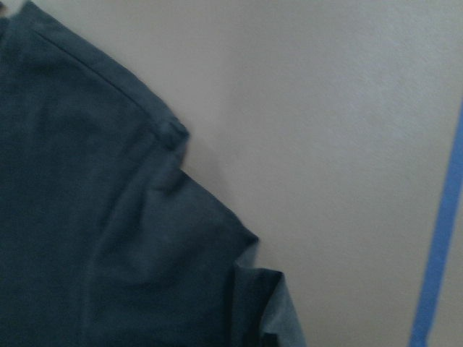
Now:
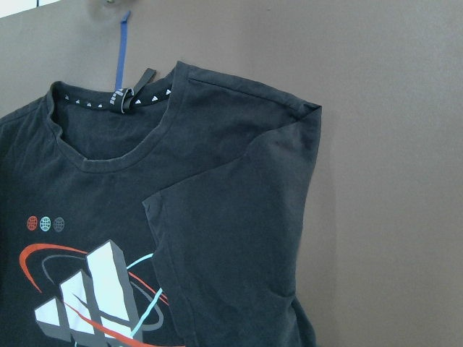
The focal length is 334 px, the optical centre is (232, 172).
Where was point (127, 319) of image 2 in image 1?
out of view
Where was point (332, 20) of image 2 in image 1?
[245, 19]
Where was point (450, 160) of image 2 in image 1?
[323, 255]
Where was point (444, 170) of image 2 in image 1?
[312, 266]
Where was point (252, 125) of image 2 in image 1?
[100, 126]
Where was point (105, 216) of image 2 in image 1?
out of view
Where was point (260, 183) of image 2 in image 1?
[80, 212]
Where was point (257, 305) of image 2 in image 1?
out of view
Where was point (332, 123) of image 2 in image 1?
[201, 159]
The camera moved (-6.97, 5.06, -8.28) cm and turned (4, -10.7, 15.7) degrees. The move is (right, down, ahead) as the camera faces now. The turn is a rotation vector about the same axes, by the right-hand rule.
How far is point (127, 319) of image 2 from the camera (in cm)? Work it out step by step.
Match in image 1: out of view, so can't triangulate
Depth by eye: about 34.5 cm
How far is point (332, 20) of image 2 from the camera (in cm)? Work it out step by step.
Match in image 1: (245, 19)
Lens distortion: small
With the camera's turn undone = (245, 19) rotated by (-4, 10.7, -15.7) degrees = (268, 38)
Disparity in x = 268 - 332 = -64 px
Pixels from centre = 268 - 232 = 36 px
Depth = (focal length * move right - pixels from centre * move ahead) / disparity = (334 * (-6.97) - 36 * (-8.28)) / (-64) = (-2327.98 - (-298.08)) / (-64) = -2029.9 / (-64) = 31.7 cm
